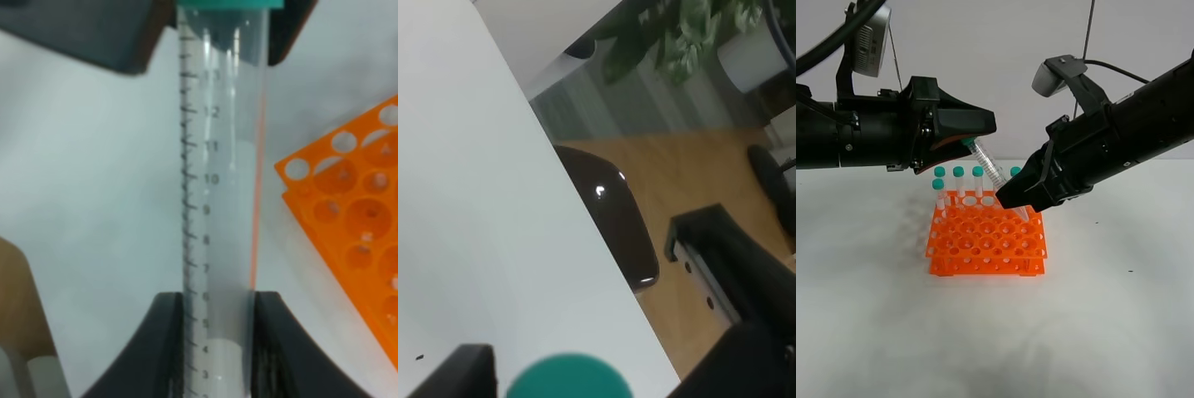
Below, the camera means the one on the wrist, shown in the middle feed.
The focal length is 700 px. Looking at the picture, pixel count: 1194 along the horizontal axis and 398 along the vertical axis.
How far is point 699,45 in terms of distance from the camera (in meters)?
1.653

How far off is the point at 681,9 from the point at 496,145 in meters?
1.104

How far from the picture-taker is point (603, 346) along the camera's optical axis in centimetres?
59.6

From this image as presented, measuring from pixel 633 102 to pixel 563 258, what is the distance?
2.343m

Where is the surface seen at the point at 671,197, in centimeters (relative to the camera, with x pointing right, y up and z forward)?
(29.6, 0.7, 277.0)

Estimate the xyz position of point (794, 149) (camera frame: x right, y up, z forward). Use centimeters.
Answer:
(125.5, 31.3, 444.0)

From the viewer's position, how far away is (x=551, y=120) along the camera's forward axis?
2.374 metres

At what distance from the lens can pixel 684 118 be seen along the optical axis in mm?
3251

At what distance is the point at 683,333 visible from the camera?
225.2 cm

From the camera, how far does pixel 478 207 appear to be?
0.564 m

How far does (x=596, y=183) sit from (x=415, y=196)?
2.569ft

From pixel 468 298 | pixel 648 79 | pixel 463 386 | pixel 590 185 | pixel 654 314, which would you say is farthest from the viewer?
pixel 648 79

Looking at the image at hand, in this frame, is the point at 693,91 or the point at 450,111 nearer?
the point at 450,111

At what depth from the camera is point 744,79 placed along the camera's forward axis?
4324 millimetres

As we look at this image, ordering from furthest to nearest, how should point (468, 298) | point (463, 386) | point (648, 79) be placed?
point (648, 79)
point (468, 298)
point (463, 386)

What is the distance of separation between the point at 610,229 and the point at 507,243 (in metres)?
0.687

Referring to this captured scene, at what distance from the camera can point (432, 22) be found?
63.8 centimetres

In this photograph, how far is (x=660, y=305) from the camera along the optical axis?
2225 millimetres

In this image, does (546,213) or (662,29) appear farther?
(662,29)

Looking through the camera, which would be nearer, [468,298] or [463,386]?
[463,386]

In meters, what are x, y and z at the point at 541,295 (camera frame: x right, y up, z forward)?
(-0.045, -0.078, 0.568)

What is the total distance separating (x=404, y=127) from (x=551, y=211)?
0.508 feet

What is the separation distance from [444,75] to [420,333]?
24.8 centimetres
